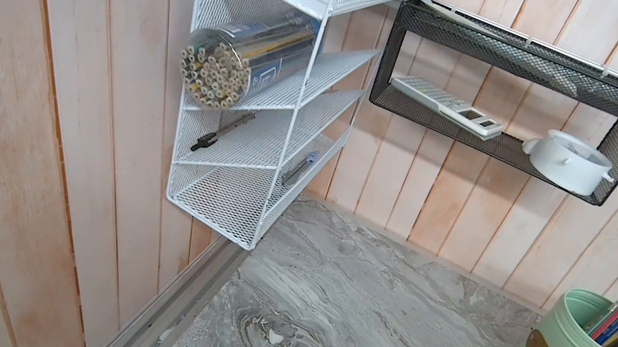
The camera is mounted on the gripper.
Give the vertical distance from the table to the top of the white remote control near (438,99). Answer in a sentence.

It reaches 268 millimeters.

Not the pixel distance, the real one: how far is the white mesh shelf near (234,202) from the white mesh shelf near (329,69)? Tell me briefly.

191 millimeters

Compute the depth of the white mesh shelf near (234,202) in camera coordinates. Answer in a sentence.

The camera is 477 millimeters from the white mesh shelf near (234,202).

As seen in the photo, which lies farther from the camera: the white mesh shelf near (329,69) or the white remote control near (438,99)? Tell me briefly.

The white remote control, by depth.

